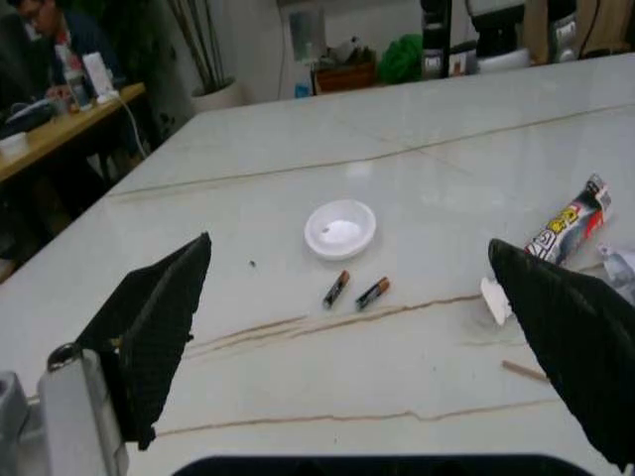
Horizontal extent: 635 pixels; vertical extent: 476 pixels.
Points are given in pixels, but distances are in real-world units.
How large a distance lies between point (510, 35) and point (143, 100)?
5.172 feet

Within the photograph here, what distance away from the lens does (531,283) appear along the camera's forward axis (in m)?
0.092

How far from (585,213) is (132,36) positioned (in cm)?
263.9

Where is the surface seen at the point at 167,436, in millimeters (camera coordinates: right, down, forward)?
(-124, 127, 273)

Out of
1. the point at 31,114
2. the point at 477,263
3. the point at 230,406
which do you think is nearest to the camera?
the point at 230,406

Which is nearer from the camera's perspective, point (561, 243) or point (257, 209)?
point (561, 243)

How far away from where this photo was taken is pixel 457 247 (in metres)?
0.351

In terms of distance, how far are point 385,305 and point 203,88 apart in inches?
92.28

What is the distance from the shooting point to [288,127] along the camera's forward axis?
2.317 ft

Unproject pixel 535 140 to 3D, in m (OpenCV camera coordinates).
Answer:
(0.323, -0.107, 0.462)

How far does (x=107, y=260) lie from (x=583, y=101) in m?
0.766

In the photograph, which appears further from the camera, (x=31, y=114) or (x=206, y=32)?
(x=206, y=32)

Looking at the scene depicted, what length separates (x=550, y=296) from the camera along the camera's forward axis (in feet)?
0.282

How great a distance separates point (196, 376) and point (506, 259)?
0.937 ft

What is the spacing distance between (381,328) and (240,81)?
96.59 inches

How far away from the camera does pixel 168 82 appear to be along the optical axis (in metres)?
2.660

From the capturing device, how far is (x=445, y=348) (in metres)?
0.274

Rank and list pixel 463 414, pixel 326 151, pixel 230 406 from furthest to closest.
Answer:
pixel 326 151, pixel 230 406, pixel 463 414

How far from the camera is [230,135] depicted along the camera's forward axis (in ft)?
2.465

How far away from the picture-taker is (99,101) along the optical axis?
144.6 cm

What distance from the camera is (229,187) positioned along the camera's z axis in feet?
1.853

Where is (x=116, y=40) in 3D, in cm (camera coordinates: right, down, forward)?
(-127.8, -96.8, 208.2)

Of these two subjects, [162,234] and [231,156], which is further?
[231,156]
